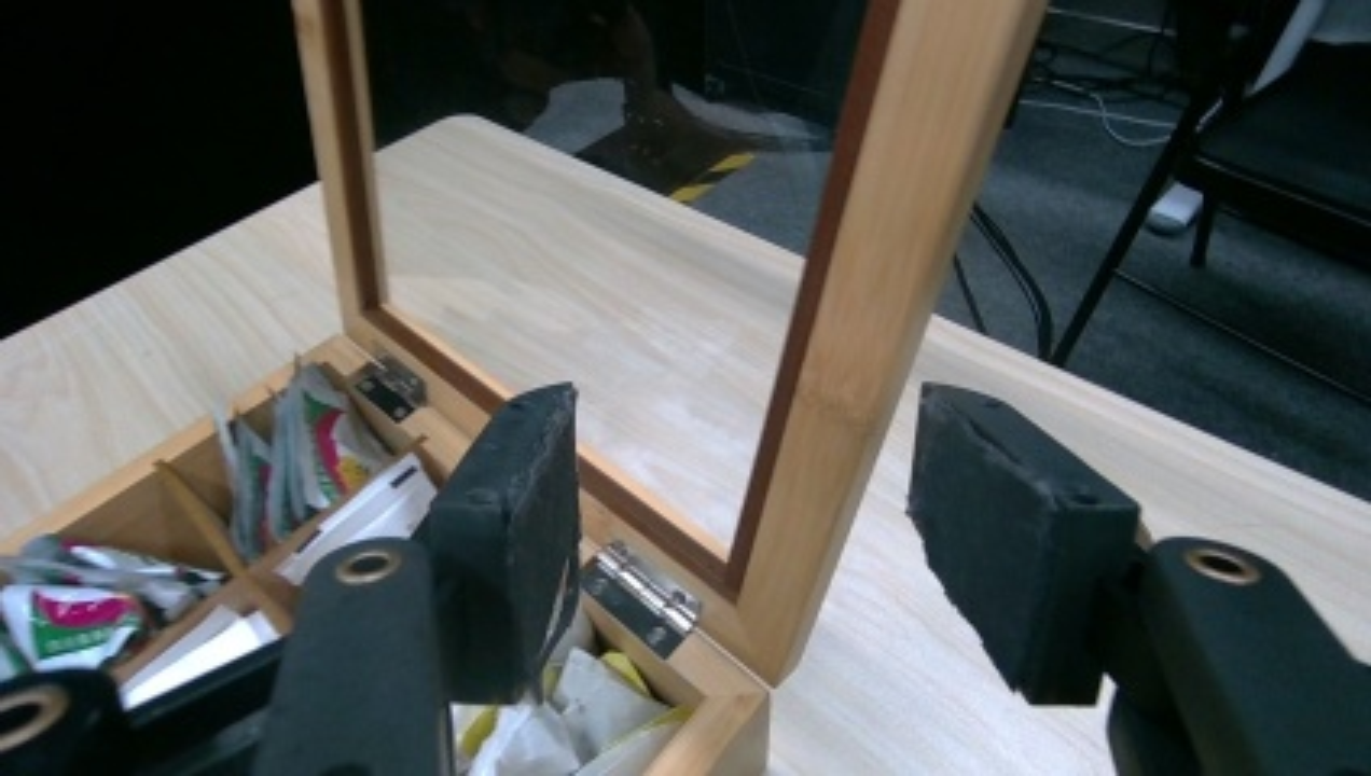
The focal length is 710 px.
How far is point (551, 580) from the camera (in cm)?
8.4
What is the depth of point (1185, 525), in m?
0.29
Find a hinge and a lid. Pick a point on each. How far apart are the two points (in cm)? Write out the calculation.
Hinge: at (635, 590), depth ≈ 20.9 cm
Lid: at (541, 266), depth ≈ 20.7 cm
Offset across the image ≈ 10.0 cm
Depth offset = 20.9 - 20.7 = 0.2 cm
Straight-line distance = sqrt(offset across the image^2 + depth offset^2) = sqrt(10.0^2 + 0.2^2) = 10.0 cm
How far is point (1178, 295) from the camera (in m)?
1.27
